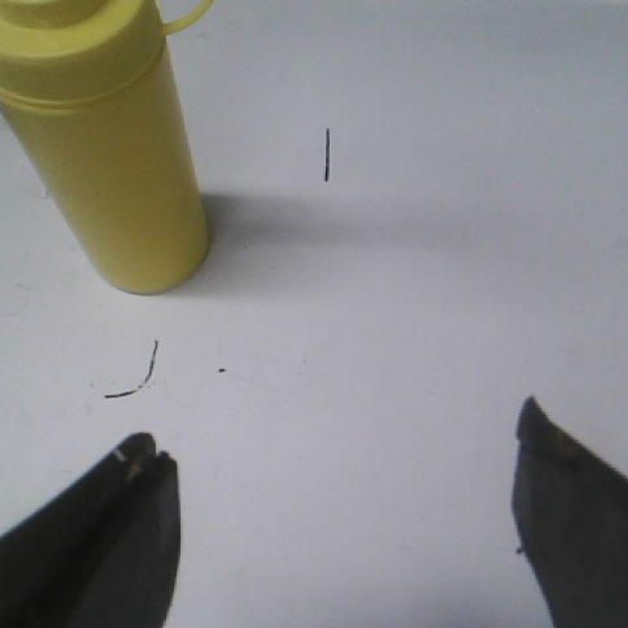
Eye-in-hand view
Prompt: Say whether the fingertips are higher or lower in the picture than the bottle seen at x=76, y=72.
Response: The fingertips are lower in the picture.

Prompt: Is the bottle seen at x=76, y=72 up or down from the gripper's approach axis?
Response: It's up.

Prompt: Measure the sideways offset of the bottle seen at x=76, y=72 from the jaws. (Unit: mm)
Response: For the bottle seen at x=76, y=72: 83 millimeters left.

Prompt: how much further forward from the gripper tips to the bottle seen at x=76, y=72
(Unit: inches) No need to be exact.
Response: Something like 5 inches.

